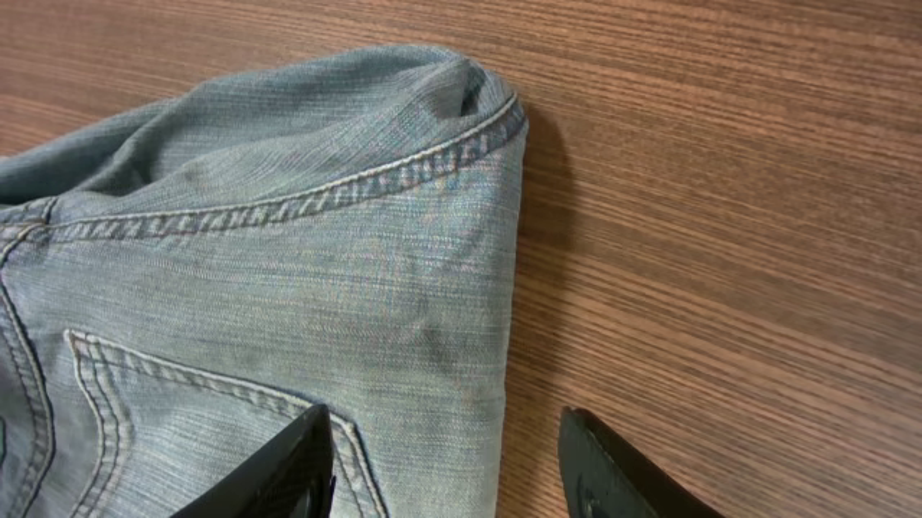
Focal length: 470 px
What distance is the pocket from the robot's fingertips?
Answer:
15.3 centimeters
